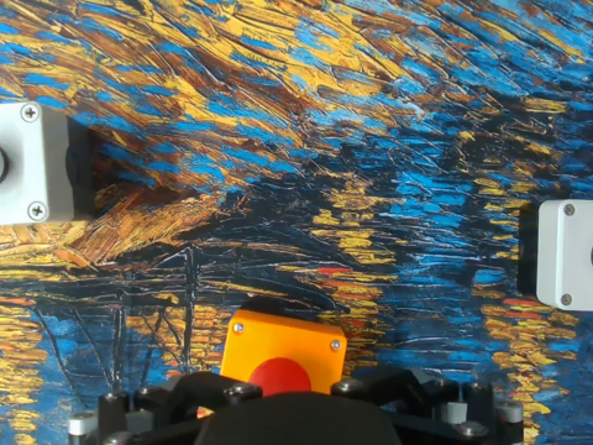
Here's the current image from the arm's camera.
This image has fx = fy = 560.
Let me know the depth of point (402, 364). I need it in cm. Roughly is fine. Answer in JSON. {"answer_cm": 43}
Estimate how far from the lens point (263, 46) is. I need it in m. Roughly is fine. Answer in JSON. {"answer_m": 0.42}
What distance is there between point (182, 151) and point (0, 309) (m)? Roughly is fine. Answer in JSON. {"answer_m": 0.18}
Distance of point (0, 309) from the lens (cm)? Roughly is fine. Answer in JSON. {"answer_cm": 43}
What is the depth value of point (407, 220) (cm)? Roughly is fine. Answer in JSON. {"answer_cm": 43}
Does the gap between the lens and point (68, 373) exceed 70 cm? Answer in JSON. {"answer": false}
